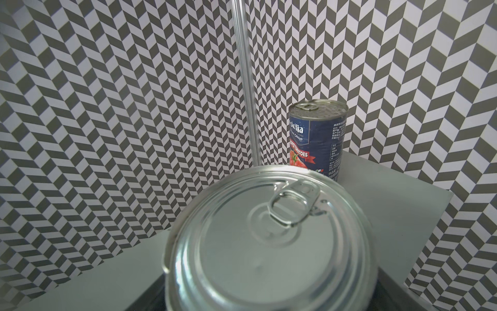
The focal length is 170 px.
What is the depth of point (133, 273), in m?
0.18
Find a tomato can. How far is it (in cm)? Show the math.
Pixel: (318, 117)
Endpoints: (289, 134), (342, 141)
Apparent size = √((342 − 289)² + (141 − 134)²) = 53 px
True size ≈ 6.4 cm
Distance from the camera = focal length × true size ÷ apparent size = 170 × 6.4 ÷ 53 = 20.5 cm
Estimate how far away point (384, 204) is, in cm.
22.6
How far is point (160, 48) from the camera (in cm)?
47.1
